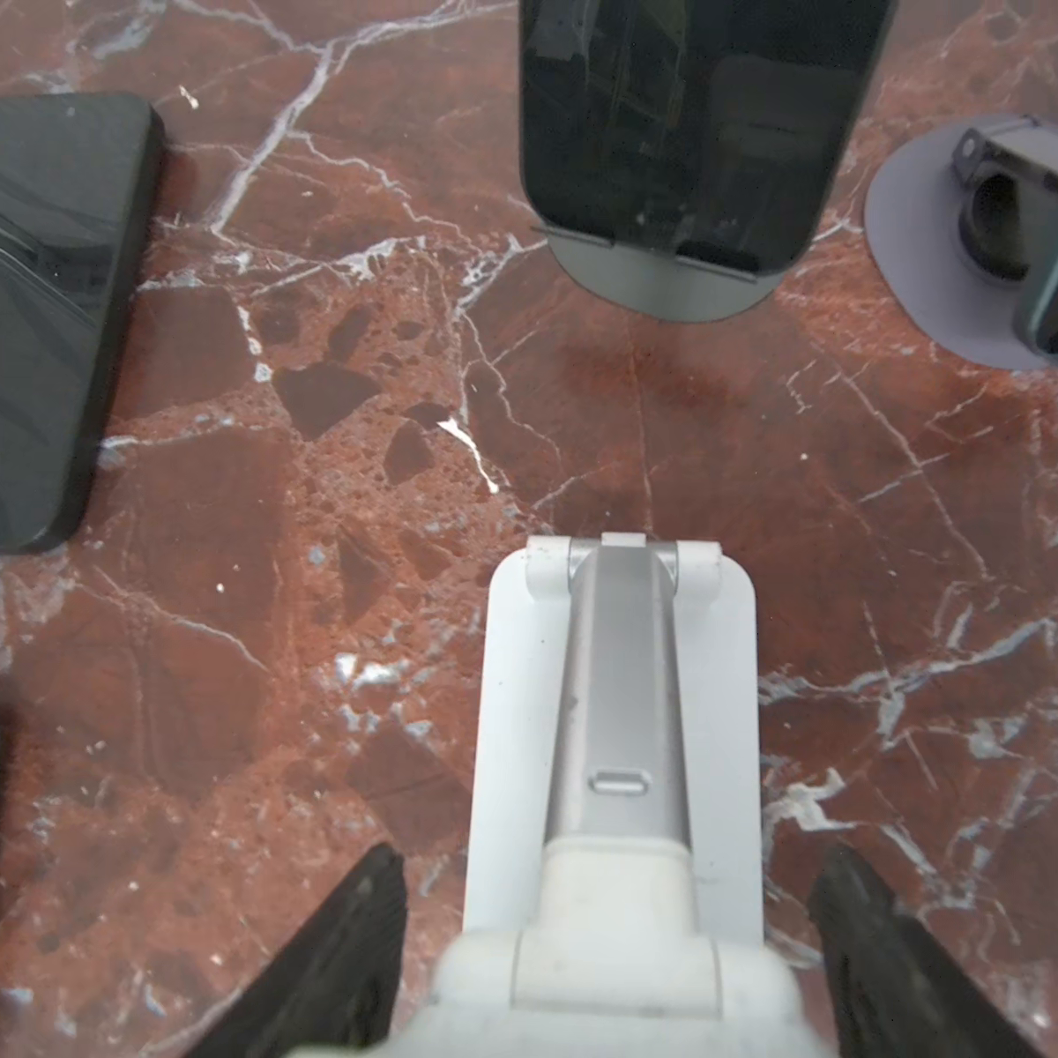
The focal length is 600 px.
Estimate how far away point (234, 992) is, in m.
0.139
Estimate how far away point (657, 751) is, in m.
0.095
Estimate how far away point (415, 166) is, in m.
0.200
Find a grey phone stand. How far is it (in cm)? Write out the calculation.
Location: (963, 196)
Edges: (945, 347), (982, 117)
Apparent size = √((982 - 945)² + (347 - 117)²) = 233 px
Physical size ≈ 6.6 cm
Depth = focal length · physical size / apparent size = 600 · 6.6 / 233 = 17.0 cm
